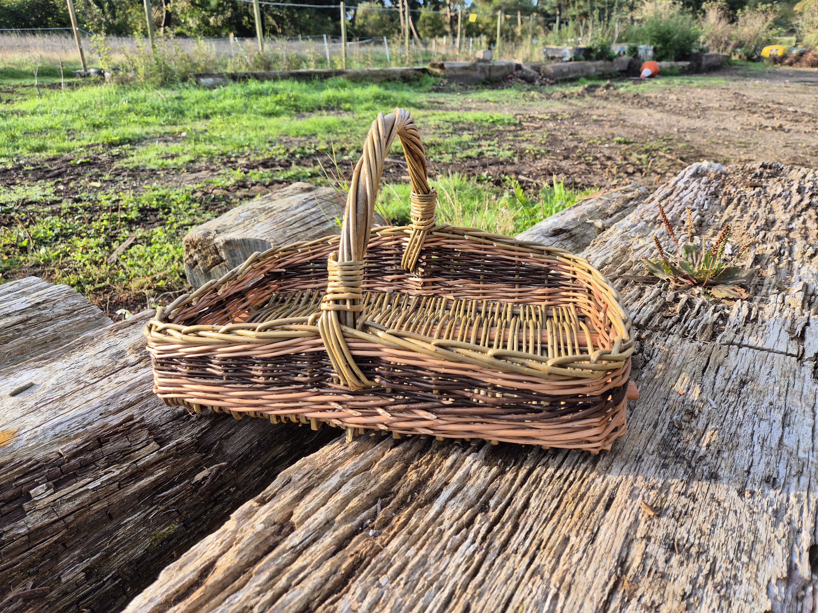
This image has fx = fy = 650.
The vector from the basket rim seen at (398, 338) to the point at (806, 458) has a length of 363mm.
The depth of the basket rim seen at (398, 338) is 524mm.
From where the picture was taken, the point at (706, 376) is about 644mm away.
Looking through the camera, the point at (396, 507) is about 512mm away.
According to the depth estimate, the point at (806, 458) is 552mm from the camera.
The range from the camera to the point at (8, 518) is 565mm.
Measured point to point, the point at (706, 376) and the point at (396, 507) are 345mm apart.
